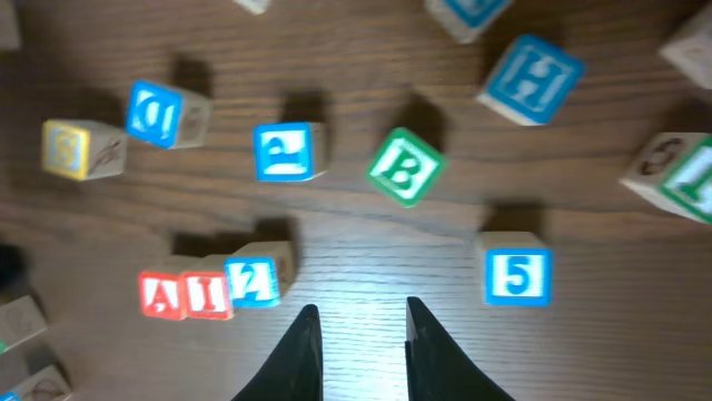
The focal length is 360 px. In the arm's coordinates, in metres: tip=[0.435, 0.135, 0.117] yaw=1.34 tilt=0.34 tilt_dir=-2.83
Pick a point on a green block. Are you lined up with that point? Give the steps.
Green block: at (685, 187)
Spot straight below the gripper: (391, 229)
Gap right in the picture ≈ 0.131 m
Gap up in the picture ≈ 0.031 m
Picture right, in the arm's axes = (cos(yaw), sin(yaw)) = (cos(1.34), sin(1.34)) = (0.229, 0.973)
Picture up, in the arm's axes = (-sin(yaw), cos(yaw)) = (-0.973, 0.229)
Move = gap right * picture right + gap up * picture up = 0.131 * (0.229, 0.973) + 0.031 * (-0.973, 0.229) = (0.000, 0.135) m
New position = tip + move = (0.435, 0.135) + (0.000, 0.135) = (0.435, 0.270) m
Distance to move = sqrt(0.000^2 + 0.135^2) = 0.135 m
Lined up (within 0.02 m)? 0.135 >= 0.02, so no
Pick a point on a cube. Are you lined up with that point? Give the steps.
Cube: at (169, 110)
Spot straight below the gripper: (391, 229)
Gap right in the picture ≈ -0.118 m
Gap up in the picture ≈ 0.068 m
Picture right, in the arm's axes = (cos(yaw), sin(yaw)) = (cos(1.34), sin(1.34)) = (0.229, 0.973)
Picture up, in the arm's axes = (-sin(yaw), cos(yaw)) = (-0.973, 0.229)
Move = gap right * picture right + gap up * picture up = -0.118 * (0.229, 0.973) + 0.068 * (-0.973, 0.229) = (-0.093, -0.099) m
New position = tip + move = (0.435, 0.135) + (-0.093, -0.099) = (0.342, 0.036) m
Distance to move = sqrt((-0.093)^2 + (-0.099)^2) = 0.136 m
Lined up (within 0.02 m)? 0.136 >= 0.02, so no
